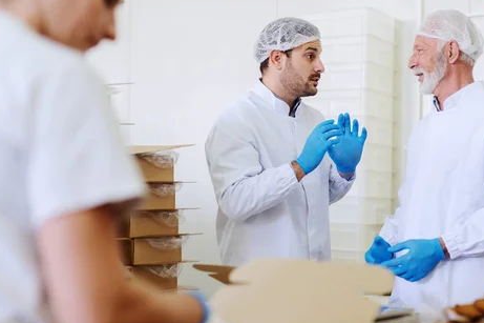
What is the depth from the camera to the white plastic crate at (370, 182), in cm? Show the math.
Opposite edges: (348, 192), (391, 196)
Actual size parallel to the image plane ≈ 22.6 cm
Apparent size = √((391 - 348)² + (196 - 192)²) = 43 px
Focal length ≈ 730 px
Distance = focal length · actual size / apparent size = 730 · 22.6 / 43 = 383.7 cm
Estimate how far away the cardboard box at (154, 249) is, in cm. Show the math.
Opposite edges: (122, 252), (181, 250)
Actual size parallel to the image plane ≈ 24.3 cm
Apparent size = √((181 - 122)² + (252 - 250)²) = 59 px
Distance = focal length · actual size / apparent size = 730 · 24.3 / 59 = 300.7 cm
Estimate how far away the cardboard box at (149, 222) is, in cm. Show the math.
Opposite edges: (121, 225), (178, 223)
Actual size parallel to the image plane ≈ 23.5 cm
Apparent size = √((178 - 121)² + (225 - 223)²) = 57 px
Distance = focal length · actual size / apparent size = 730 · 23.5 / 57 = 301.0 cm
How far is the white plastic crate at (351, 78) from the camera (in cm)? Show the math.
Opposite edges: (321, 77), (393, 80)
Actual size parallel to the image plane ≈ 37.0 cm
Apparent size = √((393 - 321)² + (80 - 77)²) = 72 px
Distance = focal length · actual size / apparent size = 730 · 37.0 / 72 = 375.1 cm
